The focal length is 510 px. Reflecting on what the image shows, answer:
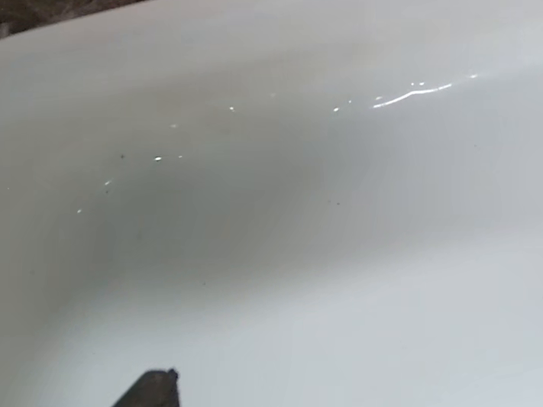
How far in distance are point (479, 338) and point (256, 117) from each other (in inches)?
4.04

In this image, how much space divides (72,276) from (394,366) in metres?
0.107

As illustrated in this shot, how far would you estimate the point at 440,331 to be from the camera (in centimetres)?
17.4

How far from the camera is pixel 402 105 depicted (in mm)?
174

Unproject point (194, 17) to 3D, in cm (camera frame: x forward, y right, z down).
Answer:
(11.2, -1.6, -3.8)

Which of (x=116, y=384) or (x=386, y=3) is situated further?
(x=116, y=384)

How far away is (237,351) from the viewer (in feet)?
0.591

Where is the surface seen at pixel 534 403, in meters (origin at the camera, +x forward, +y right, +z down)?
(0.171, 0.088, 0.062)

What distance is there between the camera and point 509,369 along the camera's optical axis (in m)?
0.172

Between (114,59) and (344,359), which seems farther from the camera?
(344,359)

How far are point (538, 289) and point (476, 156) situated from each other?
0.048 meters

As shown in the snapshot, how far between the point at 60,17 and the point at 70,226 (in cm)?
6.8

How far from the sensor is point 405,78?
0.172m

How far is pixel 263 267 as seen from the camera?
17.9cm

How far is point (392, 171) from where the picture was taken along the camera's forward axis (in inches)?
6.87

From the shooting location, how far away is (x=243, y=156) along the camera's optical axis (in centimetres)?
17.9

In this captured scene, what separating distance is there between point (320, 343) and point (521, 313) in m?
0.069

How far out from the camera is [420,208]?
6.84 inches

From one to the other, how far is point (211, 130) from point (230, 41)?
0.057 m

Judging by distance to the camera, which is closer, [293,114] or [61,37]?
[61,37]

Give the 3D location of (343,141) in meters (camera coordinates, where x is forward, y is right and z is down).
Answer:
(0.176, 0.025, -0.020)
